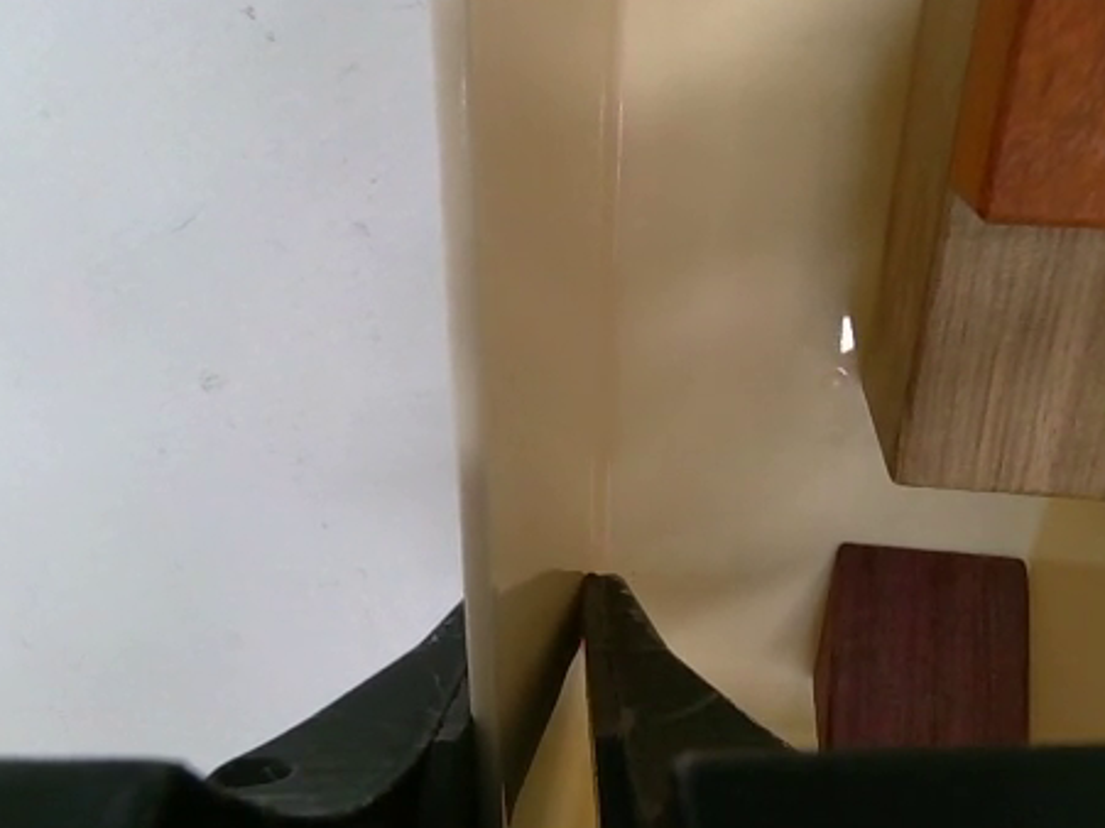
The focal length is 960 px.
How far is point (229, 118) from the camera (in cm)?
18.3
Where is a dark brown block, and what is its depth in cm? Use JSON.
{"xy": [924, 650], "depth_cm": 14.7}
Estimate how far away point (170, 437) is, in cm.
23.3
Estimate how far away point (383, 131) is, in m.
0.169
